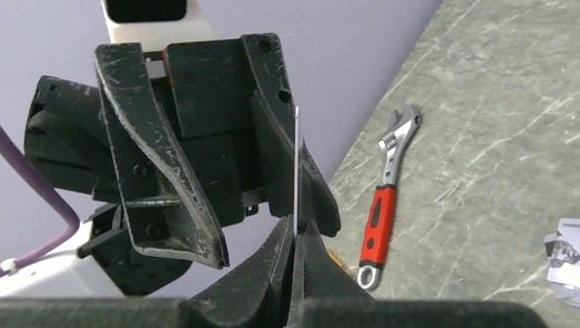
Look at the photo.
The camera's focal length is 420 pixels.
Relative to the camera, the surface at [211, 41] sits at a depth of 230 mm.
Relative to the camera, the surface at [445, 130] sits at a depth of 512 mm.
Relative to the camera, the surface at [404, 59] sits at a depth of 687 mm.
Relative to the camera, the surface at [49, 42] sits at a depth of 522 mm.
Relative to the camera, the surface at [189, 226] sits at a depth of 180 mm.
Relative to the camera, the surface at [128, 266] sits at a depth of 307 mm.
